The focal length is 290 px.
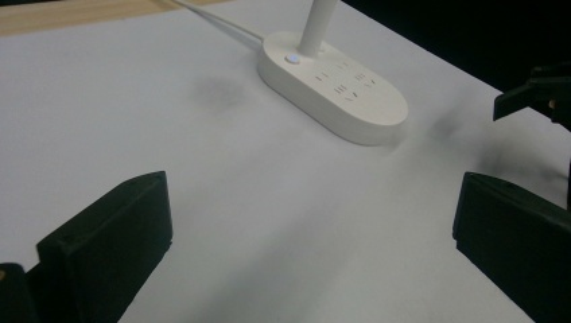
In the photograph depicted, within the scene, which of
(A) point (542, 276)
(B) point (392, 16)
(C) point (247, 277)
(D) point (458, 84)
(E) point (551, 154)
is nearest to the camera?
(A) point (542, 276)

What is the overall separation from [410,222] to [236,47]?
275mm

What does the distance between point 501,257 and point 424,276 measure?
166mm

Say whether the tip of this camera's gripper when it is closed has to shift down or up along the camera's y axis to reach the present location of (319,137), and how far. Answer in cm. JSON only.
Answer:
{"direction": "up", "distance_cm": 3.1}

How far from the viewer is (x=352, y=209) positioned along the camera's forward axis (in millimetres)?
242

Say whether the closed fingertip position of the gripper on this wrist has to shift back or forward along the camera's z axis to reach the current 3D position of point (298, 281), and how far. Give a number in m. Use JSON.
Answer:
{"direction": "forward", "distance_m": 0.079}

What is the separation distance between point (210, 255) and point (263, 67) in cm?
20.7

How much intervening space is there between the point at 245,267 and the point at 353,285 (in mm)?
75

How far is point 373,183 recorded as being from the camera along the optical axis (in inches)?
10.49

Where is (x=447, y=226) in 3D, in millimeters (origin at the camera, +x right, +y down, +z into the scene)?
(143, 57, 256)

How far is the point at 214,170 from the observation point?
0.232 metres

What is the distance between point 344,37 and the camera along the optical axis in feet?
1.496

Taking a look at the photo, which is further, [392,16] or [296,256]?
[392,16]

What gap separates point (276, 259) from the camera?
0.651 ft

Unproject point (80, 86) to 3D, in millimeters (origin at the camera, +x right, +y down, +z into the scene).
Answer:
(-179, -65, 253)

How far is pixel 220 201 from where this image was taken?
21.6cm

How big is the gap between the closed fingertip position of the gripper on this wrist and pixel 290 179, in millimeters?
132

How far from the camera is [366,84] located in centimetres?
31.9

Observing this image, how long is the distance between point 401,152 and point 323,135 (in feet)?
0.283

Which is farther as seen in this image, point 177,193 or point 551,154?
point 551,154

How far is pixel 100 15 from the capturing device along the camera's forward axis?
1.201ft

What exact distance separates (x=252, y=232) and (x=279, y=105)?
0.146 m

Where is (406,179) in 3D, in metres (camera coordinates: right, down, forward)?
(0.116, 0.017, 0.281)

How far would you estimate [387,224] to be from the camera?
24.1 centimetres

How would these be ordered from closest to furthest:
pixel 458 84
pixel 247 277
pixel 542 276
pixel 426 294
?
pixel 542 276 < pixel 247 277 < pixel 426 294 < pixel 458 84

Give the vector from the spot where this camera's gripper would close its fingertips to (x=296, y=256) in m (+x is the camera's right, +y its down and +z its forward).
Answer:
(-0.002, 0.058, 0.090)

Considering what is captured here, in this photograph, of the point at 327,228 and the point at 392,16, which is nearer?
the point at 327,228
